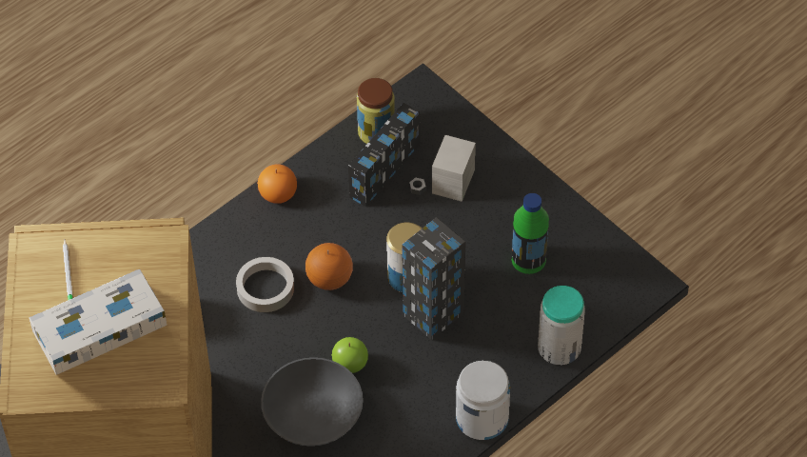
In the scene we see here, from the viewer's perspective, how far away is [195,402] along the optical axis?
3.354 meters

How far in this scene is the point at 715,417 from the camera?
15.572 ft

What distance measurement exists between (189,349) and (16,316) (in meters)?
0.257

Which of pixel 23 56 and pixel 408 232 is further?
pixel 23 56

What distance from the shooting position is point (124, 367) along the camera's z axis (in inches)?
127.44

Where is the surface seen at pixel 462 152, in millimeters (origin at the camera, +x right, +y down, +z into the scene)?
(103, -131, 3903)

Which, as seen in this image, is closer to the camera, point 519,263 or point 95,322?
point 95,322

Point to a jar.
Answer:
(560, 325)

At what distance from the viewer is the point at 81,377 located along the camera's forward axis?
322.8 cm

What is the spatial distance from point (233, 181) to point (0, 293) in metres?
0.582

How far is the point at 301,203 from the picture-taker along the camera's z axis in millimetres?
3940

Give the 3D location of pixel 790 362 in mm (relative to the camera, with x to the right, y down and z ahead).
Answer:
(826, 285, 4823)

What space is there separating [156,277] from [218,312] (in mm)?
491

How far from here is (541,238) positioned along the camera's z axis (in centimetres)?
377.2

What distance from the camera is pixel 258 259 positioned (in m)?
3.843

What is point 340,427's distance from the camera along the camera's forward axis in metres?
3.664

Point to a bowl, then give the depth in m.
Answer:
[311,401], 3.703 m

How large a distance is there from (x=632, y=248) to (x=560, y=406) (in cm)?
95.4

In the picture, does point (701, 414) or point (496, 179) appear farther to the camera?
point (701, 414)
